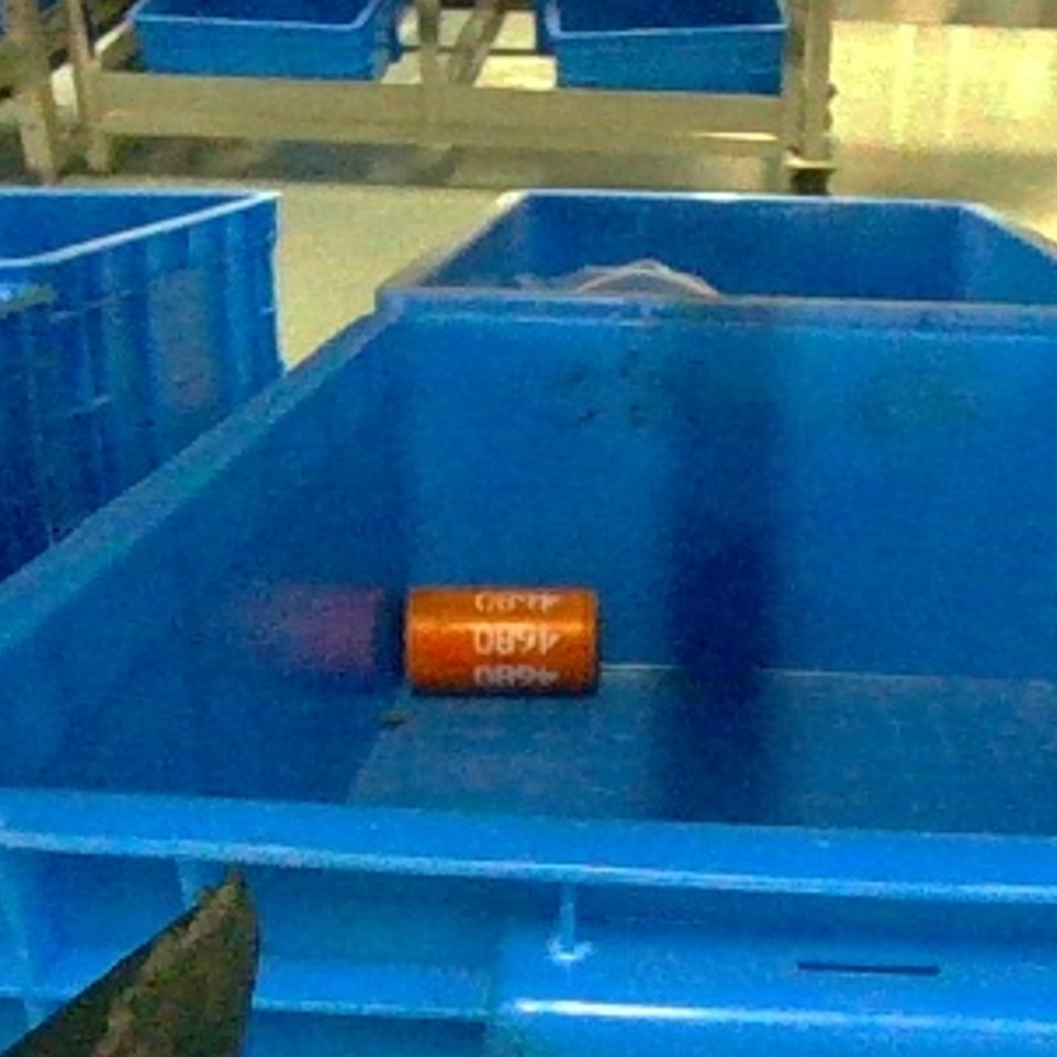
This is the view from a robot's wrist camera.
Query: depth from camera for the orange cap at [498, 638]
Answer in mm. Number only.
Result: 584
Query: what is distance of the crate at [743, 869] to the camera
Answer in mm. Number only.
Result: 184
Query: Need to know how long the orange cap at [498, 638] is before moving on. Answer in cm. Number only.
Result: 8.0
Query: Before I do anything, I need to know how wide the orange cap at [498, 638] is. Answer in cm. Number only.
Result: 4.3
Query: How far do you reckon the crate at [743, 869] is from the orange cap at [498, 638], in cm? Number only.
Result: 40.8
